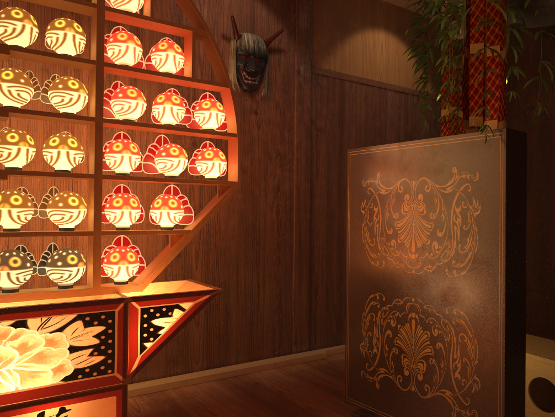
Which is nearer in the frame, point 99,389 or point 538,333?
point 99,389

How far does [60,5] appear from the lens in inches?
76.1

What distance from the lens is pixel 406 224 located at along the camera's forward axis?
2.01 m

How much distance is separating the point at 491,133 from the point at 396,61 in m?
2.14

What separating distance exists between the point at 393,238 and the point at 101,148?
124cm

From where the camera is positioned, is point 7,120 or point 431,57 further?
point 431,57

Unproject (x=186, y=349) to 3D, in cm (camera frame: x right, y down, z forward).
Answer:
(-51, 79, 279)

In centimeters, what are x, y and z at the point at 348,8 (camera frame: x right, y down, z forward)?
(50, -141, 341)

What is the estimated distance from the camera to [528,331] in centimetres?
385

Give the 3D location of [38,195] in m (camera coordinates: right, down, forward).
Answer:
(-1.13, -0.06, 2.41)

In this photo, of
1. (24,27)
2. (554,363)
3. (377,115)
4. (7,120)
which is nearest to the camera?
(24,27)

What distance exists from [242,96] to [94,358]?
1744mm

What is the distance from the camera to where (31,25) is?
182cm

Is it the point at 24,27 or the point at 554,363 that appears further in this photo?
the point at 554,363

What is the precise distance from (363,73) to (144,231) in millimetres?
2143

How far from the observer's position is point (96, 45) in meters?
1.94

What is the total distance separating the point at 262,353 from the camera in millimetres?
3049

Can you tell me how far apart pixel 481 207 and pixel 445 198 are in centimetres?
16

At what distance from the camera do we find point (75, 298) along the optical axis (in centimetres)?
209

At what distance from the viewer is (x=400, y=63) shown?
3685 millimetres

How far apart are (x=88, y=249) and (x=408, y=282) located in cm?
130

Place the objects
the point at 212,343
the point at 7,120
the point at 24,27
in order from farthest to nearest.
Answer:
the point at 212,343, the point at 7,120, the point at 24,27

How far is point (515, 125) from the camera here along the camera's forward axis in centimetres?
397
